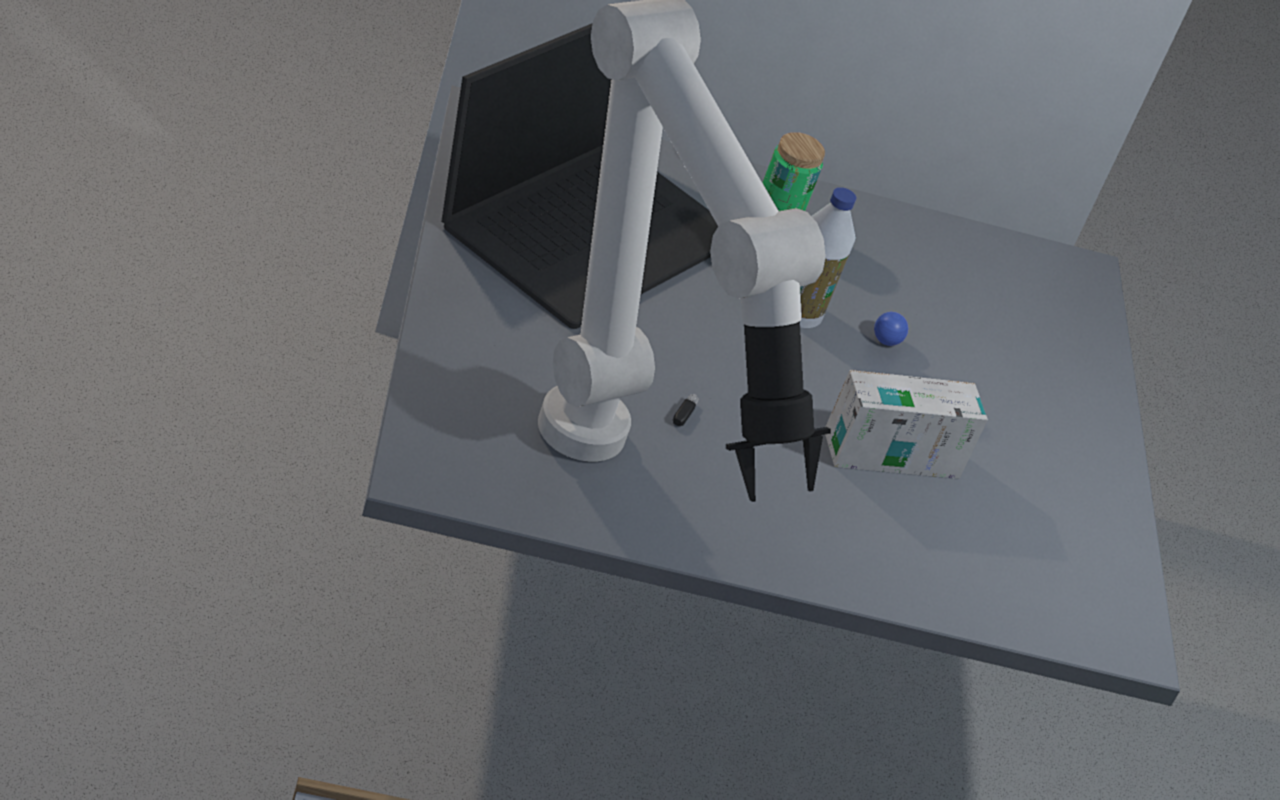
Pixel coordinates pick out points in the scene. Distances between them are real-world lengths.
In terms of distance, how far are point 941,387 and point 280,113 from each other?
1695mm

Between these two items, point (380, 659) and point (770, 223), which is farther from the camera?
point (380, 659)

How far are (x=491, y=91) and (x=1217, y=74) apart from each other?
2.627 metres

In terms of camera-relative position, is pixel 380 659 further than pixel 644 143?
Yes

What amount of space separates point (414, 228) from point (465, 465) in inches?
41.29

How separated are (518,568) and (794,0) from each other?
90.1cm

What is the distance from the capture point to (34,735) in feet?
10.615

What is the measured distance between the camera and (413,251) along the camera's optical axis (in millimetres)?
3887

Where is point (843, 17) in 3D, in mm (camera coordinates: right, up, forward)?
(285, 537, 3578)

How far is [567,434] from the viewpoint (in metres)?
2.910

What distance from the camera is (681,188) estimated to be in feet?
11.110

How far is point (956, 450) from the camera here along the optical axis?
3.054 m

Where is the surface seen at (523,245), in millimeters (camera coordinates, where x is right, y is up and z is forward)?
(-145, 193, 3183)

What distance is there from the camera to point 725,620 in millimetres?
3723

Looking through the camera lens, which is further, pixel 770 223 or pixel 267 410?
pixel 267 410

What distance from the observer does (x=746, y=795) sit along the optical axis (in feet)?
11.420

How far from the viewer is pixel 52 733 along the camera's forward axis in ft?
10.648
